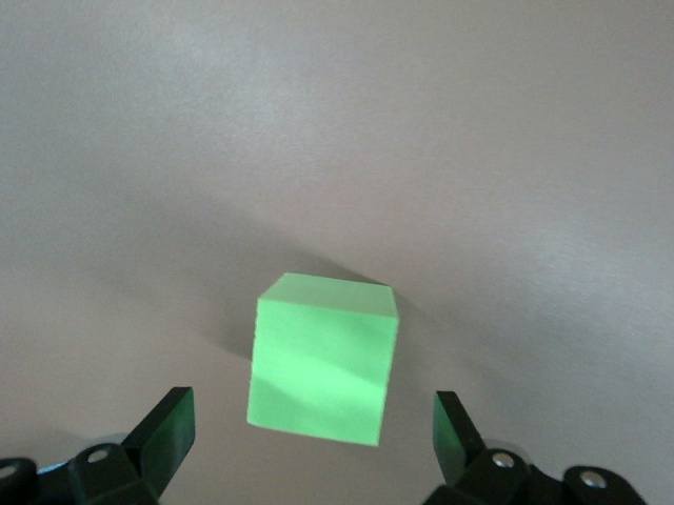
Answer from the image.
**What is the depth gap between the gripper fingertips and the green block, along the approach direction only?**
about 1.3 centimetres

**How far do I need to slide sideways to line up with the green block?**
right 0.5 centimetres

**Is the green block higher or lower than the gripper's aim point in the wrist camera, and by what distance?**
up 2.9 centimetres

